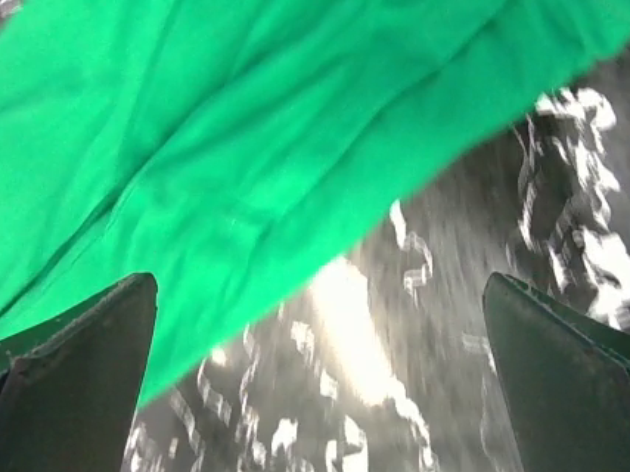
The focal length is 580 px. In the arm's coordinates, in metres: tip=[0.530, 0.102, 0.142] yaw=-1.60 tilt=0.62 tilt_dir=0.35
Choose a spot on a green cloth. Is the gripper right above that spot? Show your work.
Green cloth: at (264, 40)
Going straight down, the gripper lands at: (390, 175)
Offset right in the picture ≈ -0.061 m
Offset up in the picture ≈ 0.060 m
Picture right, in the arm's axes = (cos(yaw), sin(yaw)) = (cos(-1.60), sin(-1.60)) = (-0.029, -1.000)
Picture up, in the arm's axes = (-sin(yaw), cos(yaw)) = (1.000, -0.029)
Move = offset right * picture right + offset up * picture up = -0.061 * (-0.029, -1.000) + 0.060 * (1.000, -0.029) = (0.062, 0.059) m
Goal = tip + move = (0.530, 0.102) + (0.062, 0.059) = (0.592, 0.161) m
Distance to move = sqrt(0.062^2 + 0.059^2) = 0.086 m
Lined up (within 0.02 m)? 0.086 >= 0.02, so no
